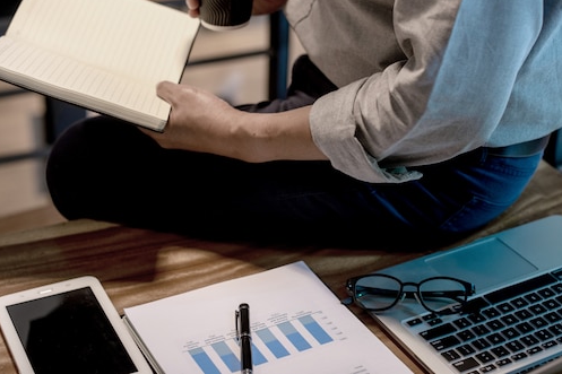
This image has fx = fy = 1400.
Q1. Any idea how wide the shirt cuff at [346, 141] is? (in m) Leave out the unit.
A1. 0.12

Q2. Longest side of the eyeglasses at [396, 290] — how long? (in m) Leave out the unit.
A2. 0.14

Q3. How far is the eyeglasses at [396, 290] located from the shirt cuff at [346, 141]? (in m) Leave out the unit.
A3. 0.19

